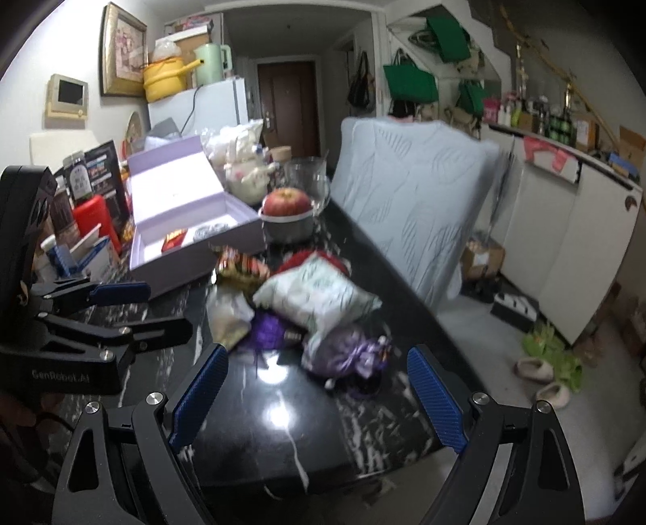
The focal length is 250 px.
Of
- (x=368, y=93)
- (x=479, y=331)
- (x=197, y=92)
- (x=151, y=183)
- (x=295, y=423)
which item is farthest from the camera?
(x=368, y=93)

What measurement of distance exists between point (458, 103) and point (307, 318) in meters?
2.573

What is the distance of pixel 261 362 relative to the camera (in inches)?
9.02

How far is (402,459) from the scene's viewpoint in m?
0.147

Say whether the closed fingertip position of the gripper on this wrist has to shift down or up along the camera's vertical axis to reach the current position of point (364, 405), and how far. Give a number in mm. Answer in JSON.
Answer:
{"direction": "down", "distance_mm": 73}

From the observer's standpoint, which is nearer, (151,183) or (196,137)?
(151,183)

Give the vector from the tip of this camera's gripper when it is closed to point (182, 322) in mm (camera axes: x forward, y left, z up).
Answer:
(5, 84, 8)

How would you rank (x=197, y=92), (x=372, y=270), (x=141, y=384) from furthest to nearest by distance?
(x=197, y=92), (x=372, y=270), (x=141, y=384)

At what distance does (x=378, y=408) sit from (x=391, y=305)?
0.132 metres

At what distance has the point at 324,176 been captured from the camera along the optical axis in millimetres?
460

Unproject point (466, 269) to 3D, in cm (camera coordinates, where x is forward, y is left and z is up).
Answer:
(131.7, -90.3, 4.0)

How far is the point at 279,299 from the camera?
211mm

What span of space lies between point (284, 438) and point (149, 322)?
0.133 m

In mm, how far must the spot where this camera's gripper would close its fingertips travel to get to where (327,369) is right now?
74

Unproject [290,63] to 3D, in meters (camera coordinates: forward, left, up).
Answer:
(2.767, 0.421, 3.251)

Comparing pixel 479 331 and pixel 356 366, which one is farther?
pixel 479 331

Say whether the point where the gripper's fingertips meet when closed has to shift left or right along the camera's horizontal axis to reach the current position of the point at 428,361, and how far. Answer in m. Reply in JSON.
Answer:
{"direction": "right", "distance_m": 0.045}

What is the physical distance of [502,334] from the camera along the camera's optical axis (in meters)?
1.034

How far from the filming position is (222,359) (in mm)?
106

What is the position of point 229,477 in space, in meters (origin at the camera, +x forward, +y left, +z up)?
(0.135, 0.068, -0.155)

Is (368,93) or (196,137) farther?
(368,93)

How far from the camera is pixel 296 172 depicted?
1.449 feet

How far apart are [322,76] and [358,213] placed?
3670mm

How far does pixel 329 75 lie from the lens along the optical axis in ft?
8.948

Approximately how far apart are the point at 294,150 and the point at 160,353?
401.1cm

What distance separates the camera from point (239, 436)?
0.545 ft

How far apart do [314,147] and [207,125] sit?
307.3 cm
